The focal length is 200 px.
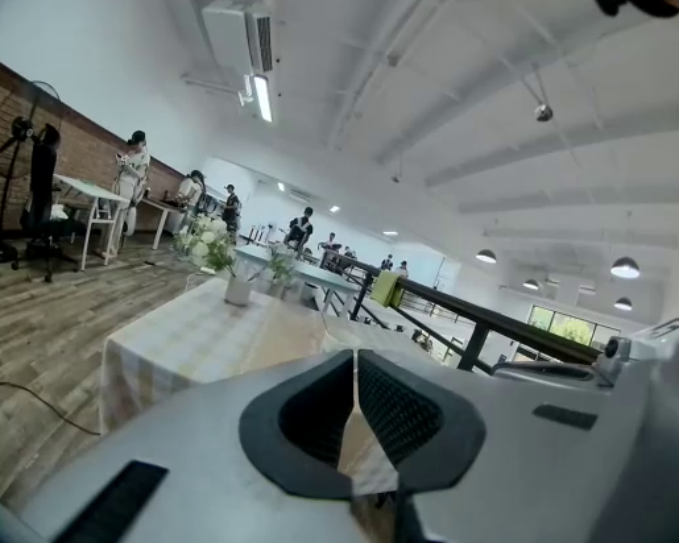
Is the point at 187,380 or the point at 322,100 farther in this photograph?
the point at 322,100

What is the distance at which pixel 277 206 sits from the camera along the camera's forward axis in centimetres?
414.2

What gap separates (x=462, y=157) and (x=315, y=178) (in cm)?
274.0

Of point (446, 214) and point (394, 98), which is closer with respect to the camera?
point (394, 98)

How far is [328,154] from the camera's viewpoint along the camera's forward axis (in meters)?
3.60

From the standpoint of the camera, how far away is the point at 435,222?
4.11 metres

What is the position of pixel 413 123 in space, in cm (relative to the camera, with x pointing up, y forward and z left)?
(223.1, 240.5, -109.6)

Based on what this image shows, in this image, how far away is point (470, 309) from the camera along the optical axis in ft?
2.70

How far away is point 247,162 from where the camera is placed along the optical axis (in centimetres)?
333.6

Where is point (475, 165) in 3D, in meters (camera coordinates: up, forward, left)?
(1.802, 2.680, -2.312)

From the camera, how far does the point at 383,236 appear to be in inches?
174.81

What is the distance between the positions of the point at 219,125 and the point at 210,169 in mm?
896

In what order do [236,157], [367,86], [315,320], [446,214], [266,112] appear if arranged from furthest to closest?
[446,214] → [236,157] → [266,112] → [367,86] → [315,320]

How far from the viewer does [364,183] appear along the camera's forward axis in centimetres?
384.8

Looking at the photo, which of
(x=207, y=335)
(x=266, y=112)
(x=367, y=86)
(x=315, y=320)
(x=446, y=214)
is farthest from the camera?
(x=446, y=214)

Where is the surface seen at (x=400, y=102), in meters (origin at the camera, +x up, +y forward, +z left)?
(2.306, 2.087, -0.806)

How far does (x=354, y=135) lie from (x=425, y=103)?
146.0cm

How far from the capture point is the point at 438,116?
6.847 feet

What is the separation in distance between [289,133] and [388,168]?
2.15 meters

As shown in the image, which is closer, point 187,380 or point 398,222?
point 187,380

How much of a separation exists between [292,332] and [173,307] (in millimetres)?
313

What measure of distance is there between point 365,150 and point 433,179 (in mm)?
1533

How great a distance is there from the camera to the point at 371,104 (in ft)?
7.50
